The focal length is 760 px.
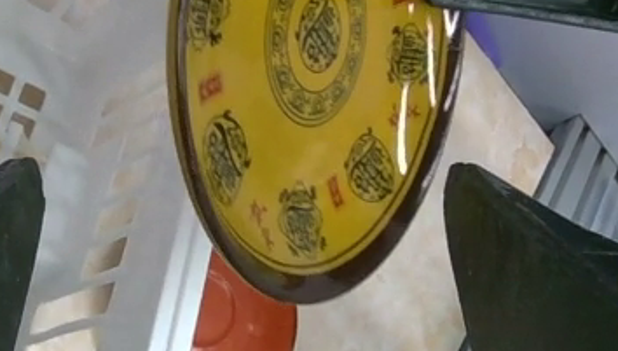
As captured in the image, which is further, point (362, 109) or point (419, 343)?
point (419, 343)

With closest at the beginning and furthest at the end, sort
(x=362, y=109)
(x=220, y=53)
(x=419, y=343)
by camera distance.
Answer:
(x=220, y=53), (x=362, y=109), (x=419, y=343)

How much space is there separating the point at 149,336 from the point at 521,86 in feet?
2.081

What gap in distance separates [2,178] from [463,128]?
585 mm

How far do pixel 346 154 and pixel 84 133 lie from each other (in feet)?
0.733

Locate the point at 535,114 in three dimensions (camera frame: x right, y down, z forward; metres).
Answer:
(0.241, -0.068, 0.833)

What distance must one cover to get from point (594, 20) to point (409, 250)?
33.9cm

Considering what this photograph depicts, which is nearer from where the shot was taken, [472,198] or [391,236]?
[472,198]

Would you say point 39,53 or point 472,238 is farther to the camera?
point 39,53

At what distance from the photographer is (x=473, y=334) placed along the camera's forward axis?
137 mm

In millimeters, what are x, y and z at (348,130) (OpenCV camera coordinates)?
(12, -15, 241)

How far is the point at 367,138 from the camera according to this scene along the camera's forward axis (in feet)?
0.815

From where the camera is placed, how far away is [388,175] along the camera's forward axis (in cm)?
25.2

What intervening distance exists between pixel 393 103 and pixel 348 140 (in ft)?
0.088

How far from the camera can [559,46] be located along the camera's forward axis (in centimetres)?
77.3

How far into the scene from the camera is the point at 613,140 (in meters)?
0.810

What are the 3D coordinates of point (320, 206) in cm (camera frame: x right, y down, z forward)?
(0.3, 0.9, 22.8)

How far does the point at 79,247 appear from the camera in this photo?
0.348 m

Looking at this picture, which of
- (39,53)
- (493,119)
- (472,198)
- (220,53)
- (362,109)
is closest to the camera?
(472,198)

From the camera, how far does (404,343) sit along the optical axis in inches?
21.91

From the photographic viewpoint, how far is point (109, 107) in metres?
0.408

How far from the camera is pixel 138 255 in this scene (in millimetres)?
305

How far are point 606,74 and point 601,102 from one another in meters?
0.034
